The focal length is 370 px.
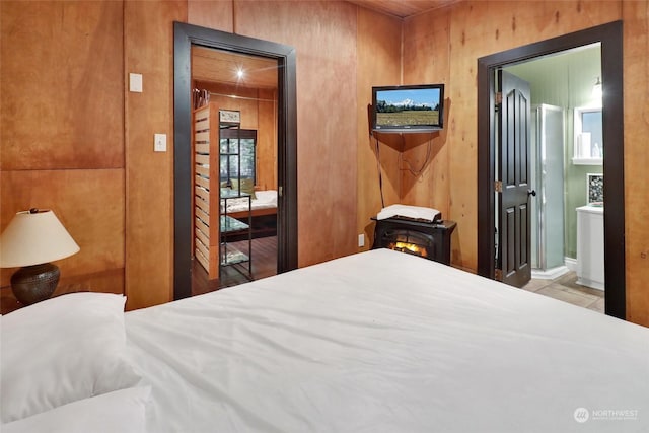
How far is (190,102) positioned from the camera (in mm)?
2693

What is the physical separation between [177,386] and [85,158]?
1875 mm

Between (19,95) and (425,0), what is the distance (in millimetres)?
3418

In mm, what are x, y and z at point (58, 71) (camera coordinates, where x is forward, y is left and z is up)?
(2207, 1583, 863)

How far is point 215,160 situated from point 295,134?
1.22m

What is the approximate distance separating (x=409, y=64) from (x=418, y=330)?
3.52 meters

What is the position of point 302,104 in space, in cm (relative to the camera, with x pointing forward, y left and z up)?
(333, 20, 100)

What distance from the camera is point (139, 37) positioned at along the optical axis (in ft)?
8.08

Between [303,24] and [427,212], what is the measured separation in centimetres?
205

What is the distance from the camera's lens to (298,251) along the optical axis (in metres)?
3.38

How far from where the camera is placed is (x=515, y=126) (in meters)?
3.66

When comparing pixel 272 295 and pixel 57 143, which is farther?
pixel 57 143

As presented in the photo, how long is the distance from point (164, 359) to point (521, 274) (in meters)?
3.65

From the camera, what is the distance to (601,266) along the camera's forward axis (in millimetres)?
3717

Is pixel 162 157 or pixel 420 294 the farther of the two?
pixel 162 157

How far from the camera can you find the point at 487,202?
348 cm

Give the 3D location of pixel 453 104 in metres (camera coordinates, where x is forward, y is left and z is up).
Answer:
(3.70, -1.29, 1.11)

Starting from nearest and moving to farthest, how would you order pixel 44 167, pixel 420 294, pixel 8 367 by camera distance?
pixel 8 367
pixel 420 294
pixel 44 167

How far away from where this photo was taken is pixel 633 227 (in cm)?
258

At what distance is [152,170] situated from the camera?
2.56m

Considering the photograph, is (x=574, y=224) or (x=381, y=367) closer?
(x=381, y=367)

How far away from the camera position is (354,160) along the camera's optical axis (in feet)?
12.3

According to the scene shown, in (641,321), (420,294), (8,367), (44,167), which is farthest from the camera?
(641,321)
